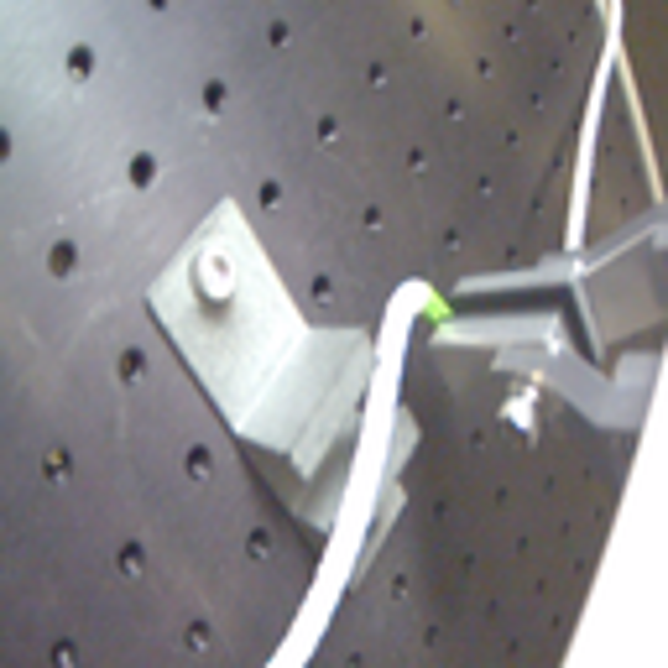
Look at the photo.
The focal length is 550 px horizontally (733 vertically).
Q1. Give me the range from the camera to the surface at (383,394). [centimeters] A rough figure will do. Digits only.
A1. 12

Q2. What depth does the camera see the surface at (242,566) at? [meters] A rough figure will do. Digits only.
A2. 0.14

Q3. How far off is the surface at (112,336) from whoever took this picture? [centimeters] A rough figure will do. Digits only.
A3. 12

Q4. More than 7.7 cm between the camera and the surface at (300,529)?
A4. yes

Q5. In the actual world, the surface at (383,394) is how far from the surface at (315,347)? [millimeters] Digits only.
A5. 21

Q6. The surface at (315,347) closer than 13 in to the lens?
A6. yes

